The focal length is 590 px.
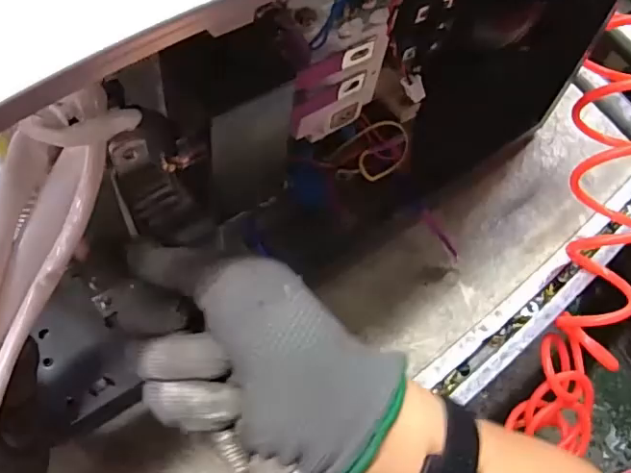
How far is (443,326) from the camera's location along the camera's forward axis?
434mm

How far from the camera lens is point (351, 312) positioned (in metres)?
0.433

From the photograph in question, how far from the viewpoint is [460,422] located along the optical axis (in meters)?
0.250

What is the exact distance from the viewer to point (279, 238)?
1.482ft

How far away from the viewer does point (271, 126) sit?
286 millimetres

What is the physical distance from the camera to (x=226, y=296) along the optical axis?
0.750ft

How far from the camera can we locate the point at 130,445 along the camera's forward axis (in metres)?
0.367

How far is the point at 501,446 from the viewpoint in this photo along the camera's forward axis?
0.260 m

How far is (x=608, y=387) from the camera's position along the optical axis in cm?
121.8
